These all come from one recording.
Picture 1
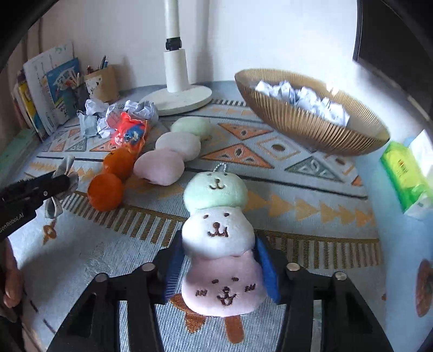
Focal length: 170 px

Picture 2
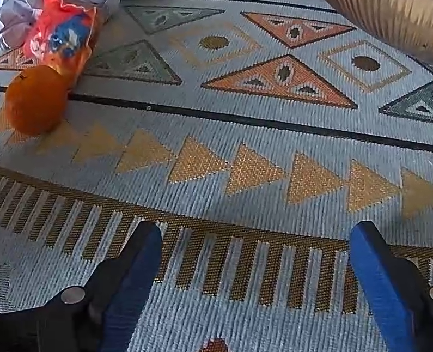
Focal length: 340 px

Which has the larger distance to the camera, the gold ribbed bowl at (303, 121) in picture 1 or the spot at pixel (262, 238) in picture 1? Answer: the gold ribbed bowl at (303, 121) in picture 1
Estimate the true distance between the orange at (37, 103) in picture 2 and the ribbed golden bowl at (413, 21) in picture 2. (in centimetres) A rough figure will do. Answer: 19 cm
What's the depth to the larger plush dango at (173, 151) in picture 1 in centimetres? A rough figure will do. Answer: 16 cm
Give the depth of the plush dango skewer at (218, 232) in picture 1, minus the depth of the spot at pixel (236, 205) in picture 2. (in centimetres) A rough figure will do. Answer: -4 cm
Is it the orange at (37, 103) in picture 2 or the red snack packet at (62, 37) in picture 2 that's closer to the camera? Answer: the orange
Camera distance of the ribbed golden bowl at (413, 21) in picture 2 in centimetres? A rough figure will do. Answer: 13 cm
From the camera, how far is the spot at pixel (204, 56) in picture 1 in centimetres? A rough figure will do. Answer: 30 cm
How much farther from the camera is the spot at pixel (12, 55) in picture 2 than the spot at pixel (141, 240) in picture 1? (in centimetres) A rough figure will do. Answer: 10 cm
